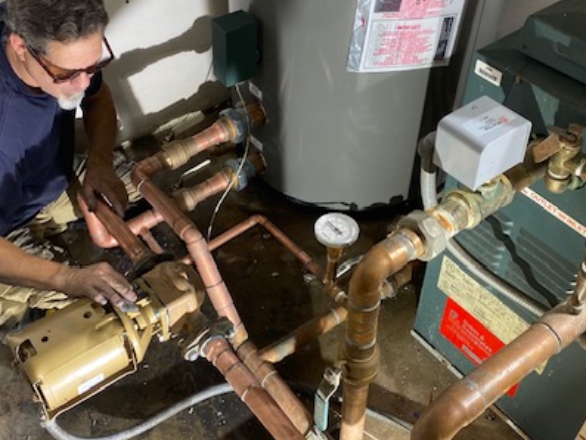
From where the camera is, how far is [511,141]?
3.10 feet

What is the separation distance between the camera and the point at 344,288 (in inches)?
64.4

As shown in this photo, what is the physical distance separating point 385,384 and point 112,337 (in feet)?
2.48

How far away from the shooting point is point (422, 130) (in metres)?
1.73

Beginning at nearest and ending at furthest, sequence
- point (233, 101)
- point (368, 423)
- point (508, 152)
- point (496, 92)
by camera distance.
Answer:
point (508, 152), point (496, 92), point (368, 423), point (233, 101)

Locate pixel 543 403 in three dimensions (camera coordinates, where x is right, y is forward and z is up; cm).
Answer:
(50, 143, -37)

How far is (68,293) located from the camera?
1268 millimetres

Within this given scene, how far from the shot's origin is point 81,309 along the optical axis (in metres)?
1.15

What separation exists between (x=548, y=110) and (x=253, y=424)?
35.9 inches

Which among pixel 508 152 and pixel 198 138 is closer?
pixel 508 152

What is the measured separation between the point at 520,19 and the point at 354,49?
2.00 feet

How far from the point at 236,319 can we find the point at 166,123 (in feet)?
3.18

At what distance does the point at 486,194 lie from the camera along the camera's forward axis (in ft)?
3.29

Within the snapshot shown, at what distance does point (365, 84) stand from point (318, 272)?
45cm

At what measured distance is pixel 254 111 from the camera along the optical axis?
178 centimetres

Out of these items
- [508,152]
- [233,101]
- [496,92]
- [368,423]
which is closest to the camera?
[508,152]

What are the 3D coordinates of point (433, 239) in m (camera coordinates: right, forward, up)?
(0.19, 0.97, -0.03)

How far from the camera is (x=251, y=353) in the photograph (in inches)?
55.0

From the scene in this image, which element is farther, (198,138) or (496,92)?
(198,138)

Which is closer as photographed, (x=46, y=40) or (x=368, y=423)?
(x=46, y=40)

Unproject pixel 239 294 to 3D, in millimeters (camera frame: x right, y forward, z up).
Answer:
(-138, 1808, -192)

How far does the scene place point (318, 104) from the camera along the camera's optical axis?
165cm

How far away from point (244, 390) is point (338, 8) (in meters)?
0.79
